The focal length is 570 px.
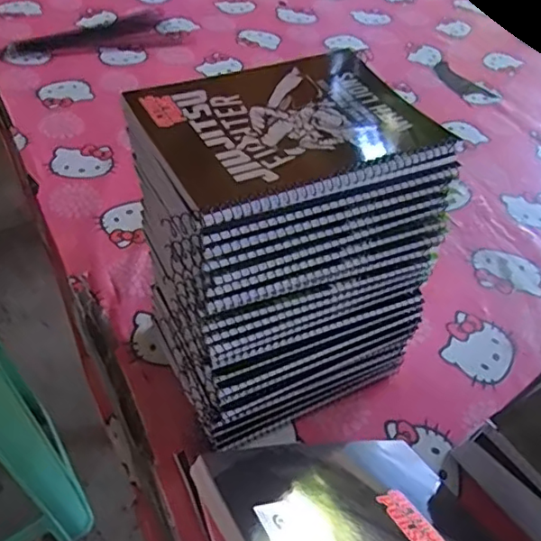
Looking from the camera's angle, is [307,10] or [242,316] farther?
[307,10]

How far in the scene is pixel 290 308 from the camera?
420 millimetres

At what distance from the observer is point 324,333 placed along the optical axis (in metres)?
0.460

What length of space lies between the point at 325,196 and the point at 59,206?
0.441 m

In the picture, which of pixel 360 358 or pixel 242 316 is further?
pixel 360 358

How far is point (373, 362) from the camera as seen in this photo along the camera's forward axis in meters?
0.528

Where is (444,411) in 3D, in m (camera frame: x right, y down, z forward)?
(0.166, 0.134, 0.546)

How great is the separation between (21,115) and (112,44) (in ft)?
0.833

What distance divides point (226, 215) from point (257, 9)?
97.0cm

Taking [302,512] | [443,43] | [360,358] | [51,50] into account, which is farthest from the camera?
[443,43]

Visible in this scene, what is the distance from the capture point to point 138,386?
535 millimetres

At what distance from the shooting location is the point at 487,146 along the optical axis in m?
0.872

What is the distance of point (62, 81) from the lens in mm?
890

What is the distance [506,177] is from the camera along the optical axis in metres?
0.815

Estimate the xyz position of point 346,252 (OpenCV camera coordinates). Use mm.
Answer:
(54, -13, 404)

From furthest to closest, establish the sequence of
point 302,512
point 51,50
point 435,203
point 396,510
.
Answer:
point 51,50 → point 435,203 → point 396,510 → point 302,512

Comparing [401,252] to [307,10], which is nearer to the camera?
[401,252]

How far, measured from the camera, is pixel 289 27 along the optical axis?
1.109 m

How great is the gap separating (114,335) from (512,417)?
1.204ft

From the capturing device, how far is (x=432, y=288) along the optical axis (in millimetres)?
649

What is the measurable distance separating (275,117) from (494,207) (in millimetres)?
464

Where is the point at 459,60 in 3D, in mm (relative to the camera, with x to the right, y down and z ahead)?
(350, -389, 1064)

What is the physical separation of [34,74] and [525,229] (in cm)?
76.9
